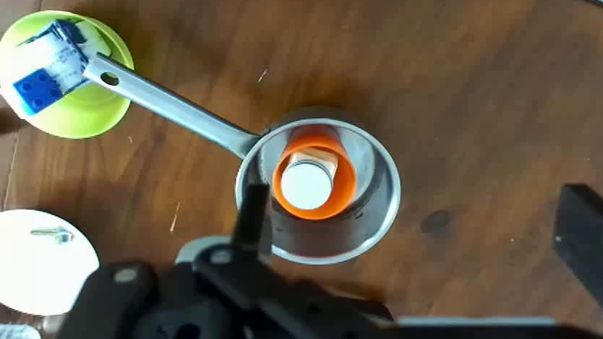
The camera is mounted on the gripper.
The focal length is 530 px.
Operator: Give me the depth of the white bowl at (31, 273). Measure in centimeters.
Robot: 62.3 cm
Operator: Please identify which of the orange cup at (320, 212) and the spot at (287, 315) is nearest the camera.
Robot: the spot at (287, 315)
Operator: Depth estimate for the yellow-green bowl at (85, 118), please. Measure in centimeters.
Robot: 52.1 cm
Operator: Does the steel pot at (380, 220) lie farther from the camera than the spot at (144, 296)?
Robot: yep
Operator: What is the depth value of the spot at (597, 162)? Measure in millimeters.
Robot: 578 mm
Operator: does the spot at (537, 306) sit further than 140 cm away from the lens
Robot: nope
